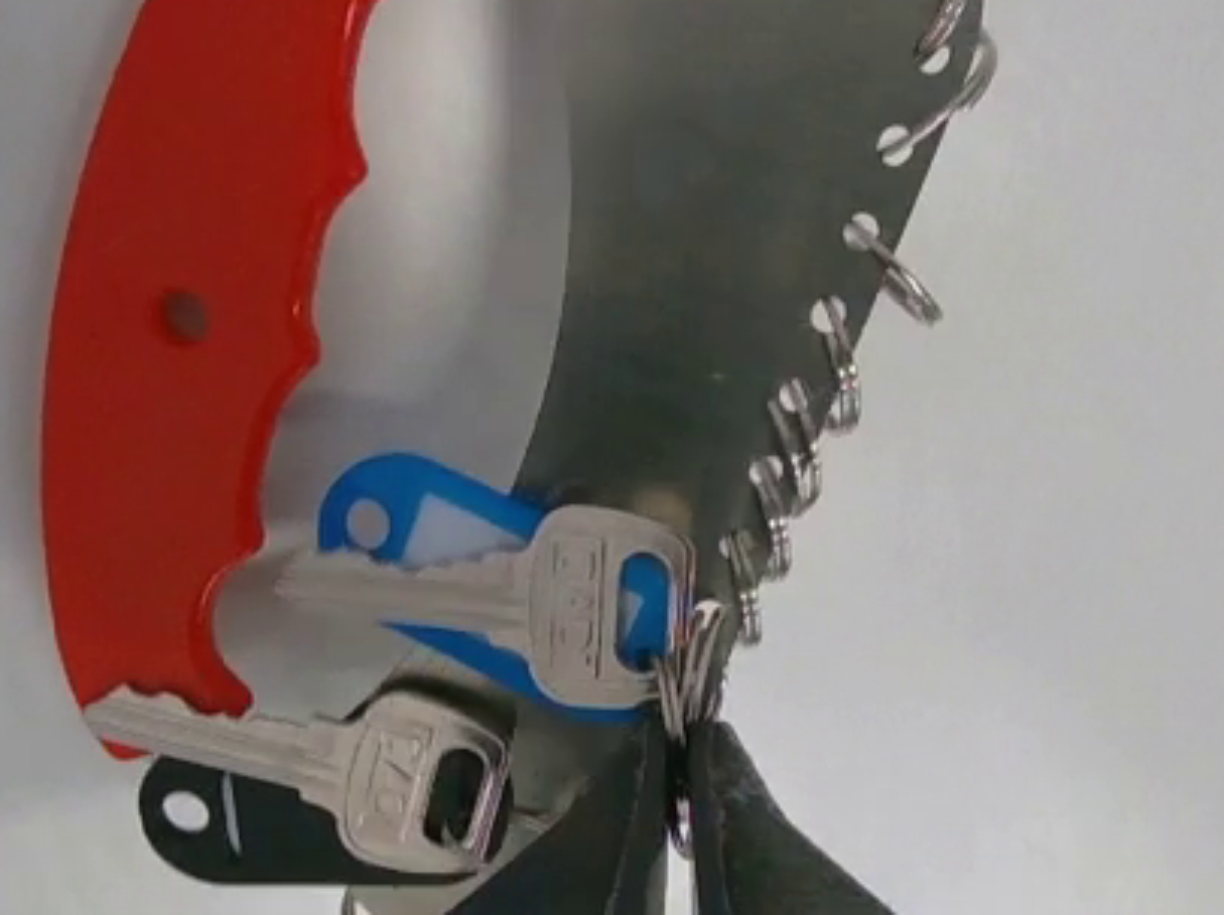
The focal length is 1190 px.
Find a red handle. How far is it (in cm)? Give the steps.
Pixel: (222, 161)
Endpoints: (67, 232), (309, 297)
Size in the image = sqrt((309 - 67)^2 + (297 - 232)^2) = 251 px
True size: about 2.6 cm
Depth = focal length * true size / size in the image = 1190 * 2.6 / 251 = 12.3 cm
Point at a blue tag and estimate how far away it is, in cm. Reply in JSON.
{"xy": [403, 508], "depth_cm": 14.2}
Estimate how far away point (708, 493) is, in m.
0.144
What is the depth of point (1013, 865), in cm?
26.1
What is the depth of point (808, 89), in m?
0.131
